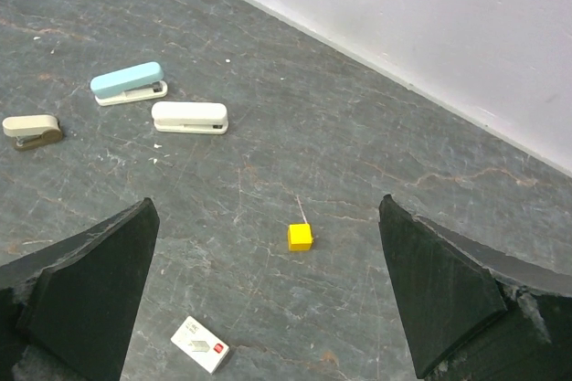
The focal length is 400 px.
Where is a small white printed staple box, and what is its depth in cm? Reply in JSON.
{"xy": [199, 343], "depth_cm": 41.0}
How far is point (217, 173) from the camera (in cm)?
54.4
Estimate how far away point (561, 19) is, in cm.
49.6
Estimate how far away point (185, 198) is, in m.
0.52
